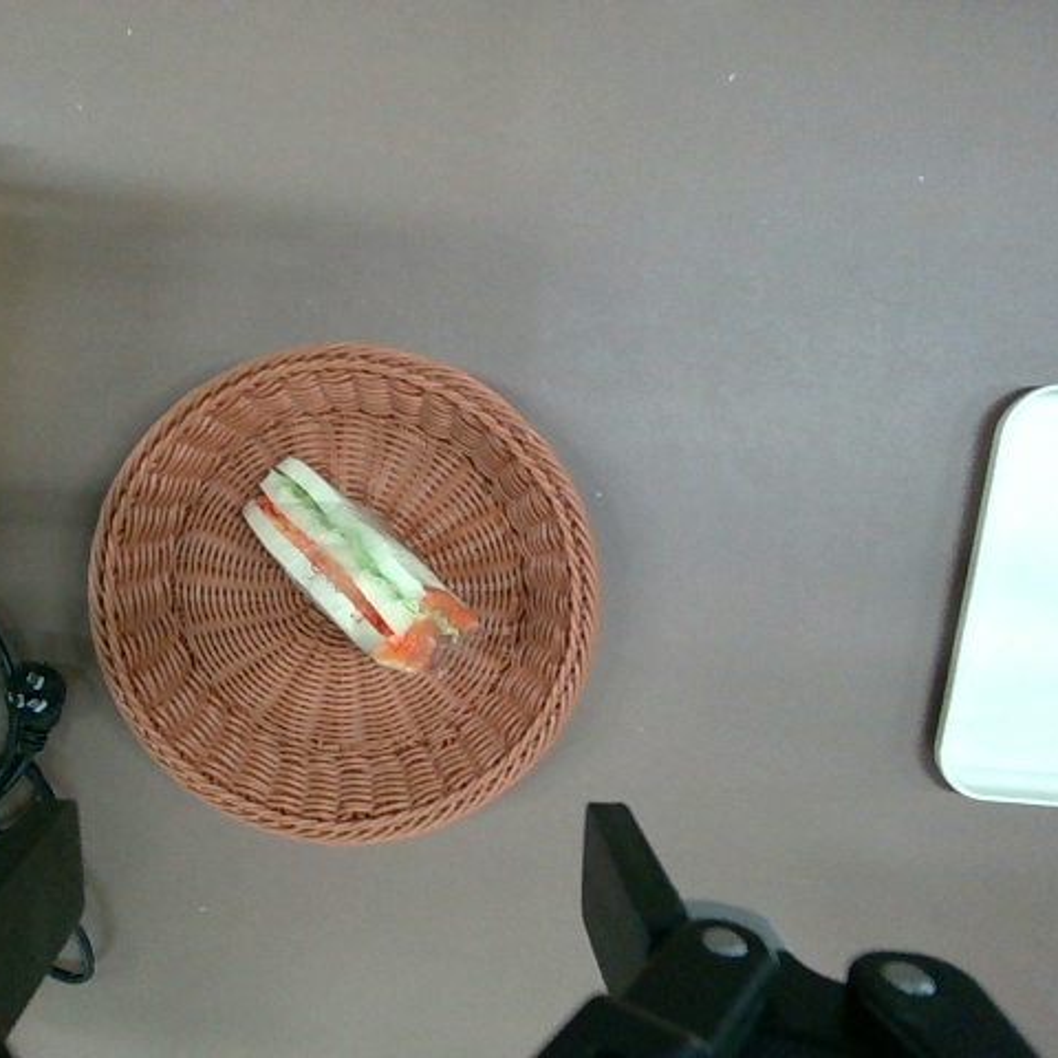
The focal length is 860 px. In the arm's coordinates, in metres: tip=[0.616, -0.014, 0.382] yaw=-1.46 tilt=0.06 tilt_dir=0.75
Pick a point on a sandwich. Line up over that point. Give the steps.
Sandwich: at (351, 563)
Where the gripper would land: (394, 578)
Gap right in the picture ~ -0.024 m
Gap up in the picture ~ 0.006 m
Picture right, in the arm's axes = (cos(yaw), sin(yaw)) = (cos(-1.46), sin(-1.46)) = (0.111, -0.994)
Picture up, in the arm's axes = (-sin(yaw), cos(yaw)) = (0.994, 0.111)
Move = gap right * picture right + gap up * picture up = -0.024 * (0.111, -0.994) + 0.006 * (0.994, 0.111) = (0.003, 0.025) m
Goal = tip + move = (0.616, -0.014) + (0.003, 0.025) = (0.619, 0.011) m
Distance to move = sqrt(0.003**2 + 0.025**2) = 0.025 m
Already lined up (within 0.02 m)? 0.025 >= 0.02, so no
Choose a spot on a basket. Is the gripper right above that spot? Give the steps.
Basket: at (197, 662)
Where the gripper would land: (394, 578)
Gap right in the picture ~ -0.130 m
Gap up in the picture ~ -0.067 m
Picture right, in the arm's axes = (cos(yaw), sin(yaw)) = (cos(-1.46), sin(-1.46)) = (0.111, -0.994)
Picture up, in the arm's axes = (-sin(yaw), cos(yaw)) = (0.994, 0.111)
Move = gap right * picture right + gap up * picture up = -0.130 * (0.111, -0.994) + (-0.067) * (0.994, 0.111) = (-0.081, 0.122) m
Goal = tip + move = (0.616, -0.014) + (-0.081, 0.122) = (0.535, 0.108) m
Distance to move = sqrt((-0.081)**2 + 0.122**2) = 0.146 m
Lined up (within 0.02 m)? 0.146 >= 0.02, so no
